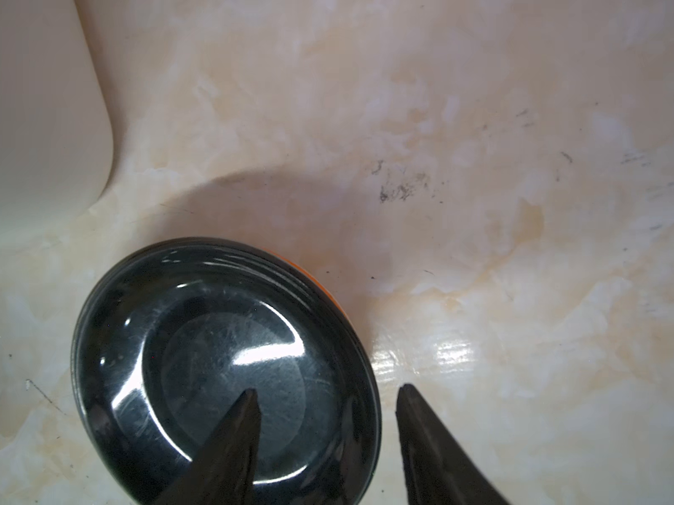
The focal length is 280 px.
Q1. depth of the point at (x=51, y=389)
A rough figure will do. Tell me briefly.
A1. Close to 19 cm.

Q2. I want to know how far the point at (x=611, y=168) is from the camera. A rough figure will do. Tell me briefly.
A2. Approximately 14 cm.

Q3. How far are the point at (x=603, y=256) and the point at (x=51, y=389) from each other? A rough figure will do. Tell me briefly.
A3. Roughly 33 cm.

Q4. Is the point at (x=584, y=236) nearer than 34 cm to the camera or not?
A4. Yes

Q5. how far the point at (x=208, y=383) from the point at (x=611, y=168)
A rough figure will do. Tell me briefly.
A5. Straight line: 22 cm.

